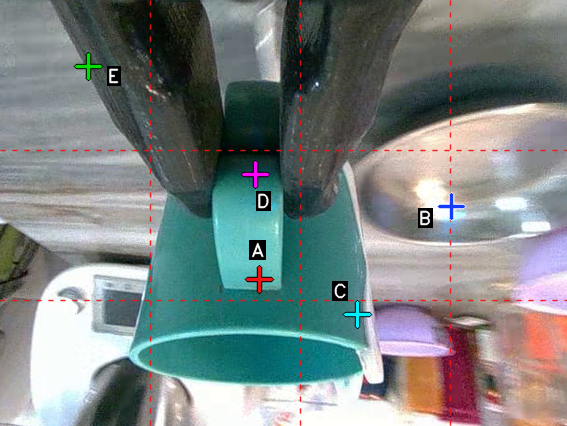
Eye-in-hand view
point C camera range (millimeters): 107
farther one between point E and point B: point B
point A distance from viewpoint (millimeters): 92
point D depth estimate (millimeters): 77
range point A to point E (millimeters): 56
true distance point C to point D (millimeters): 54
